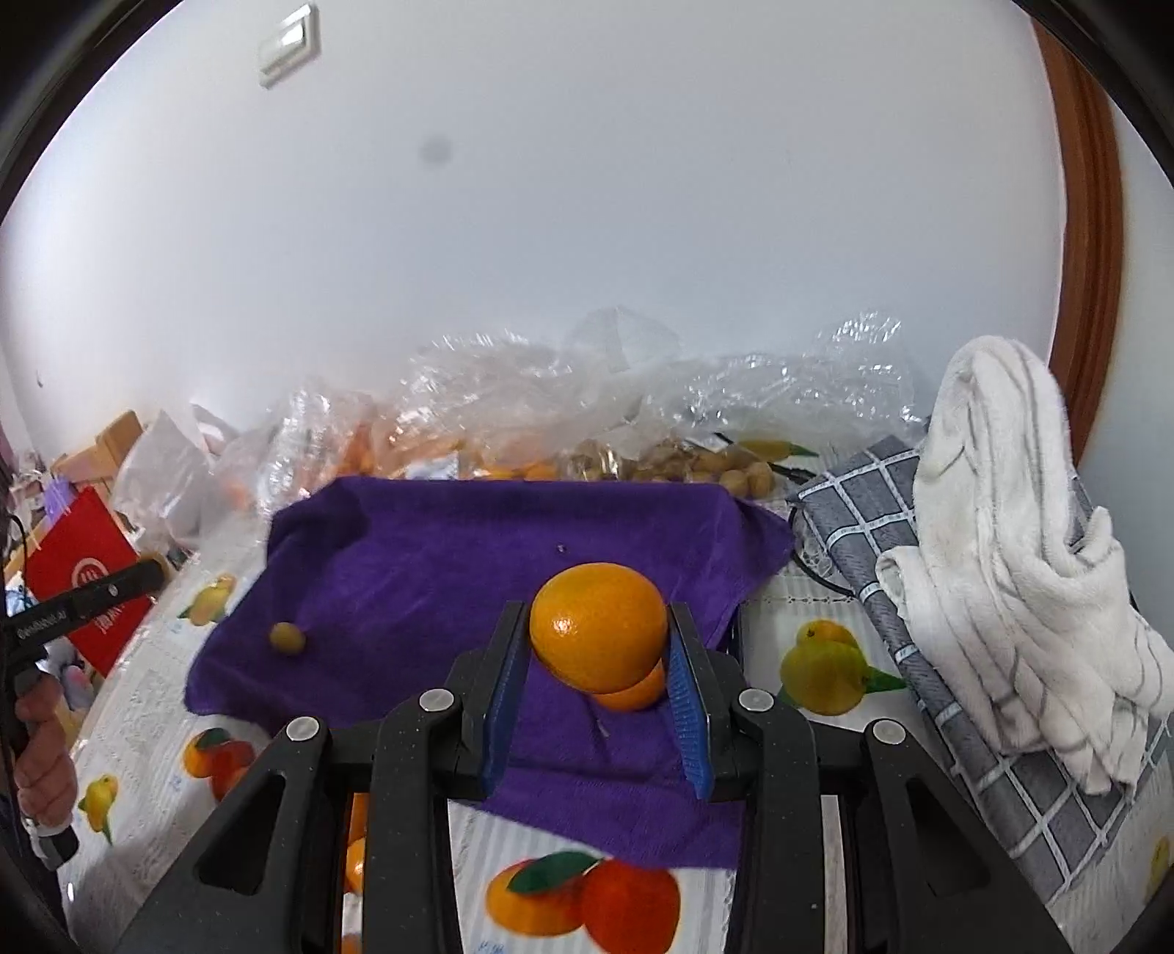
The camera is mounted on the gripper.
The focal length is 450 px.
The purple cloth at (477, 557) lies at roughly 31cm from the camera.
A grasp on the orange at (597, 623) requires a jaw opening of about 3cm.
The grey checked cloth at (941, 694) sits 16cm from the camera.
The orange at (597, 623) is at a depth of 10cm.
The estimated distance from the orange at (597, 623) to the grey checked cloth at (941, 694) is 19cm.
